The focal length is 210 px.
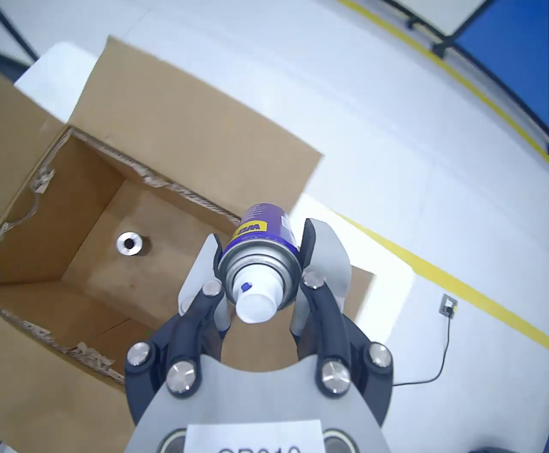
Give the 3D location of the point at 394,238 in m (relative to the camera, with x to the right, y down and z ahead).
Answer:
(0.698, 0.092, 1.163)

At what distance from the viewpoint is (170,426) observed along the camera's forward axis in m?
0.05

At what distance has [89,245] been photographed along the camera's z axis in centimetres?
36.2

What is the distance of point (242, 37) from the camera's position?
1270 millimetres

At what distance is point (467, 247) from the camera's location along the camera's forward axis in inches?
49.07

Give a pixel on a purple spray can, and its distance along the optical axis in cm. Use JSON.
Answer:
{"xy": [266, 233], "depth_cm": 10.8}

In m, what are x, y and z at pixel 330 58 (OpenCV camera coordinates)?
(0.400, -1.107, 1.353)

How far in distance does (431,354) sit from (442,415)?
0.36 metres

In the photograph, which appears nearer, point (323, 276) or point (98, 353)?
point (323, 276)

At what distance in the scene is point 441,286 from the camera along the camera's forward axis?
117.0 centimetres

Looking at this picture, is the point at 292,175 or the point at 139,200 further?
the point at 139,200

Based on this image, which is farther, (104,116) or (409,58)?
(409,58)

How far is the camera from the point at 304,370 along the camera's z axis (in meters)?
0.06

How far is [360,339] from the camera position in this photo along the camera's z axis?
7.6 centimetres

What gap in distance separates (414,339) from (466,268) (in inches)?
22.48

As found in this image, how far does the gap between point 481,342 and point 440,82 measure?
1818mm

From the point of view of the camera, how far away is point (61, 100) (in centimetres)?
40.4

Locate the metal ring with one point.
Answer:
(129,243)

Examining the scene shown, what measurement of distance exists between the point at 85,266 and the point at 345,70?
5.576 ft
